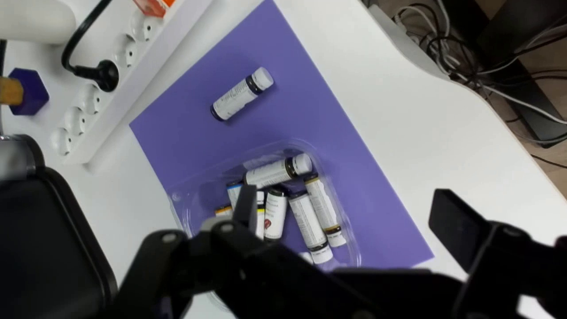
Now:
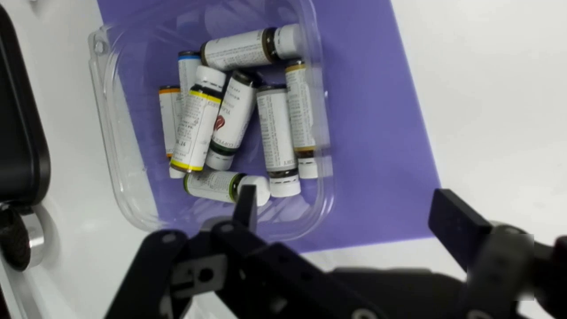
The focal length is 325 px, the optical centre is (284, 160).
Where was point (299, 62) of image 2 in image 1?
[313, 177]
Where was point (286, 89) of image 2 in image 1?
[308, 194]
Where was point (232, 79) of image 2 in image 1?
[269, 194]
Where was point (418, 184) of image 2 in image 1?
[405, 232]
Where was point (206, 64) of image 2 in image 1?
hidden
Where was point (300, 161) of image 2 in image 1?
[329, 236]
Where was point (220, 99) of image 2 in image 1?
[263, 209]
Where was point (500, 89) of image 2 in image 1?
[433, 169]
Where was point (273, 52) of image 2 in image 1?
[293, 172]
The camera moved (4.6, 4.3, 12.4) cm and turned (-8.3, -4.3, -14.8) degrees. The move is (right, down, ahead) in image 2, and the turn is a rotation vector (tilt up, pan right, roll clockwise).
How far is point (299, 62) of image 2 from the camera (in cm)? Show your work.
In image 1: (313, 177)
Lens distortion: small
With the camera's turn undone = (313, 177) rotated by (8.3, 4.3, 14.8) degrees = (338, 140)
Disparity in y = 140 - 62 = 78 px
Pixels from centre = 140 - 160 = -20 px
Depth = (focal length * move down - pixels from centre * move ahead) / disparity = (325 * 4.3 - (-20) * 12.4) / 78 = (1397.5 - (-248)) / 78 = 1645.5 / 78 = 21.1 cm
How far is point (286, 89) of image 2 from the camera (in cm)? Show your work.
In image 1: (308, 194)
Lens distortion: small
With the camera's turn undone = (308, 194) rotated by (8.3, 4.3, 14.8) degrees = (329, 156)
Disparity in y = 156 - 89 = 67 px
Pixels from centre = 156 - 160 = -4 px
Depth = (focal length * move down - pixels from centre * move ahead) / disparity = (325 * 4.3 - (-4) * 12.4) / 67 = (1397.5 - (-49.6)) / 67 = 1447.1 / 67 = 21.6 cm
